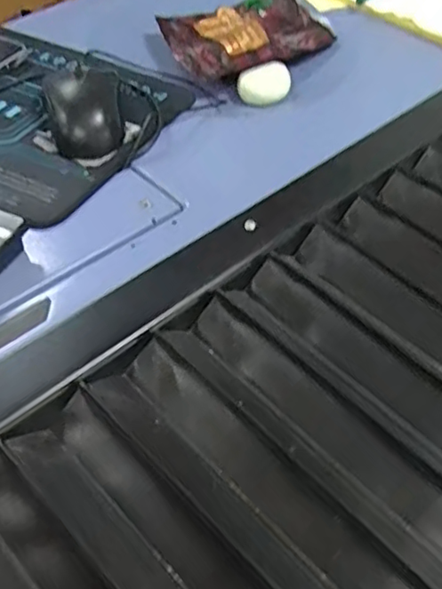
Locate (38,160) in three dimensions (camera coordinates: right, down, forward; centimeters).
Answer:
(-13.6, -10.0, 45.5)

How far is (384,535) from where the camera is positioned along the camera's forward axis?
0.292 m

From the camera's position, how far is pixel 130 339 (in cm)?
35.1

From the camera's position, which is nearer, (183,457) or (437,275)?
(183,457)

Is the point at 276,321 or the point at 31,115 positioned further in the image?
the point at 31,115

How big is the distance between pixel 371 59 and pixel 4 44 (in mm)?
339

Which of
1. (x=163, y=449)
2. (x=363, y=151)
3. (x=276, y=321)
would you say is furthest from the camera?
(x=363, y=151)

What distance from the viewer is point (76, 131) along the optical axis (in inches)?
18.03

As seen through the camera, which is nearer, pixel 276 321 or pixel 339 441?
pixel 339 441

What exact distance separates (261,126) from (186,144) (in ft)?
0.251

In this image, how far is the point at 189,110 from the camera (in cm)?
51.2

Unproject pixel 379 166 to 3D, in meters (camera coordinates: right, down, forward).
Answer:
(0.124, -0.100, 0.465)

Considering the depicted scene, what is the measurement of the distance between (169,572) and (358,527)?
3.75 inches

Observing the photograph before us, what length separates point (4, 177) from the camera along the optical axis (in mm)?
441

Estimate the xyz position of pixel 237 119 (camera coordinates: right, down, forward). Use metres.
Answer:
(0.015, -0.151, 0.519)

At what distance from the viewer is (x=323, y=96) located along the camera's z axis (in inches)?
21.70

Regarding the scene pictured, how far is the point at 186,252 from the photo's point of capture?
0.398 m

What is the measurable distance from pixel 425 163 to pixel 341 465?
10.57 inches

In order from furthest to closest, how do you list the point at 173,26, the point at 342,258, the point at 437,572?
the point at 173,26 → the point at 342,258 → the point at 437,572

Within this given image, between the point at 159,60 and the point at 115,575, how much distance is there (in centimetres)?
51.1

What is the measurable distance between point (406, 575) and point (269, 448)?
0.089m

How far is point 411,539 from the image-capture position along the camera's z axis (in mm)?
291

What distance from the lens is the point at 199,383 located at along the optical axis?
1.097 feet
